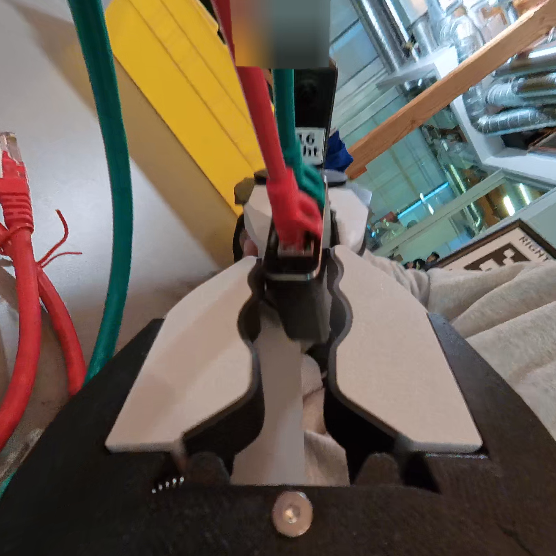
Depth reading at the surface at (207, 156)? Use cm. Tell me briefly.
=> Roughly 39.3 cm from the viewpoint.
What is the depth value of the surface at (451, 503)? Use cm. Answer in a sentence.
=> It's 4.9 cm away.
Estimate how far from the lens the surface at (474, 376) is. Use cm. Tell me briefly.
=> Maybe 7.3 cm.
